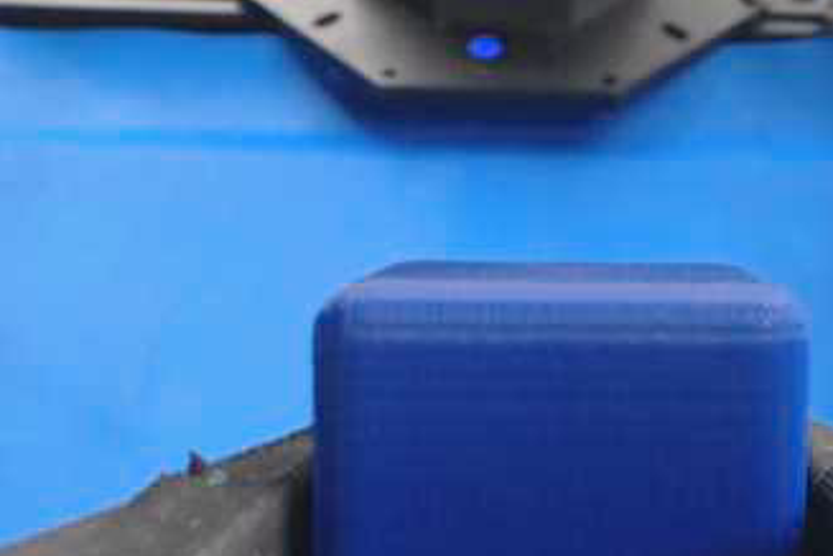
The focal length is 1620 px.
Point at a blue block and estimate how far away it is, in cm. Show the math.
Pixel: (559, 468)
Edges: (314, 501), (803, 501)
Size in pixels = 803 − 314 = 489 px
Physical size ≈ 4.2 cm
Distance = focal length × physical size ÷ size in pixels = 1620 × 4.2 ÷ 489 = 13.9 cm
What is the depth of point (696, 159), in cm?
57.7
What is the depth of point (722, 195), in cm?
56.7
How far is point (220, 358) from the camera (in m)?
0.51
